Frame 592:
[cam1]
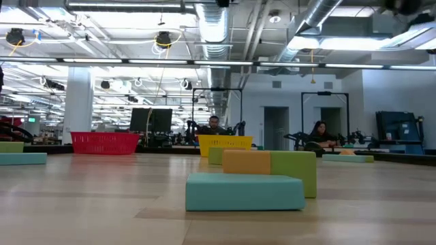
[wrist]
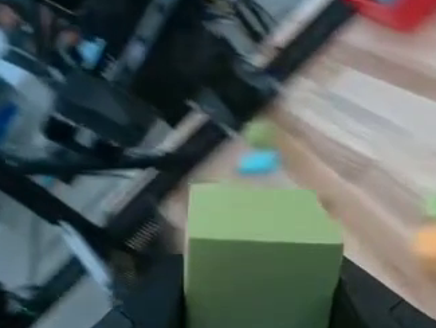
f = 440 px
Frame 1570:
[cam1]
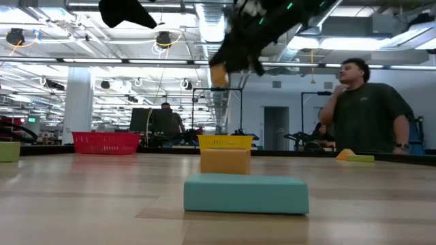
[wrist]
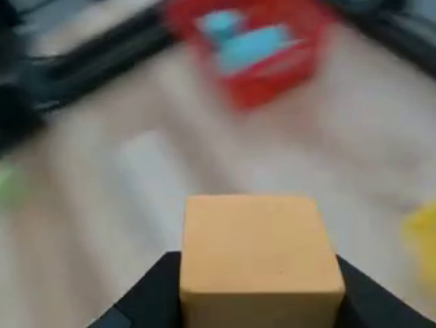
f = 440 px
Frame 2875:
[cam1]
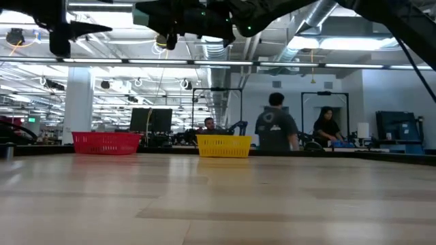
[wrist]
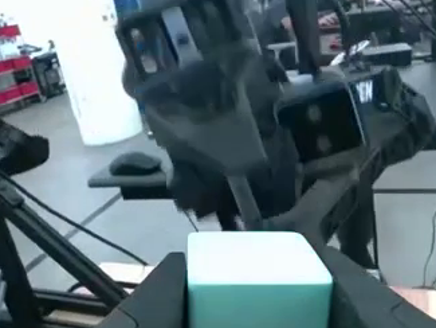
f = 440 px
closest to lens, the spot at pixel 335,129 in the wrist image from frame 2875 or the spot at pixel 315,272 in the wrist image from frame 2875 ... the spot at pixel 315,272 in the wrist image from frame 2875
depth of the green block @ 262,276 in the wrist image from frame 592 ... 8 centimetres
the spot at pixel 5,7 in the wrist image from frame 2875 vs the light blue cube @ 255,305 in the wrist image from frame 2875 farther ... the spot at pixel 5,7 in the wrist image from frame 2875
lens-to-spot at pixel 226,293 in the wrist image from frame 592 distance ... 8 centimetres
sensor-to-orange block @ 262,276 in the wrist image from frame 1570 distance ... 8 centimetres
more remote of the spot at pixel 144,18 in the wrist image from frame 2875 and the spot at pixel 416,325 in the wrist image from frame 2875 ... the spot at pixel 144,18 in the wrist image from frame 2875
